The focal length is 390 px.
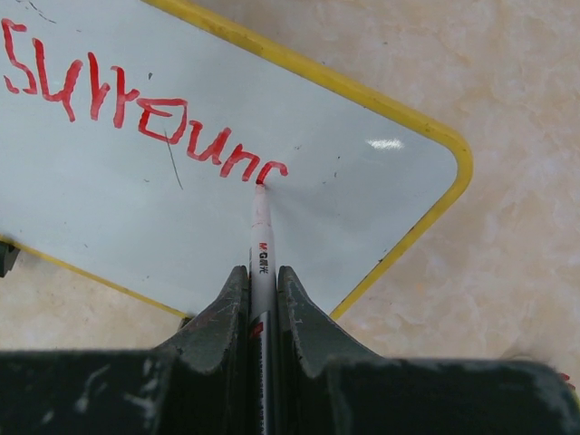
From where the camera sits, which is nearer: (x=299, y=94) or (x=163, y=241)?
(x=299, y=94)

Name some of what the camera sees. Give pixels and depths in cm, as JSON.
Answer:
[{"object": "red writing", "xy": [143, 121], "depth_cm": 17.4}, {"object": "white marker", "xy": [260, 237], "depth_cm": 14.9}, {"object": "whiteboard", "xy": [93, 208], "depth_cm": 22.6}]

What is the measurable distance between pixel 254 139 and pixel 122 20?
66 millimetres

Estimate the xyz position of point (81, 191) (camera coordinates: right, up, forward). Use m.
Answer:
(-0.119, 0.015, 0.219)

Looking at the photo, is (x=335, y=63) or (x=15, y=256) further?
(x=335, y=63)

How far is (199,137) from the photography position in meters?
0.17

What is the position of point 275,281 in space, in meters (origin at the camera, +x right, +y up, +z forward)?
(-0.005, -0.021, 0.126)

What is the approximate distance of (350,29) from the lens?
1.063ft

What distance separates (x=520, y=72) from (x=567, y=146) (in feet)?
0.25

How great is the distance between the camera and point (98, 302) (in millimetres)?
307

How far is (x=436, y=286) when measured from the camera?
0.34 m

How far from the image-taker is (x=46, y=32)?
155 millimetres

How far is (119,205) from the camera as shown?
8.60 inches

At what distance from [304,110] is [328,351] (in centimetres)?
10.3

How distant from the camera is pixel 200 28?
0.14 meters

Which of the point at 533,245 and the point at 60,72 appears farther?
the point at 533,245

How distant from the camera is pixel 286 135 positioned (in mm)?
162

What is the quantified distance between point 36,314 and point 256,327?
29.4 centimetres
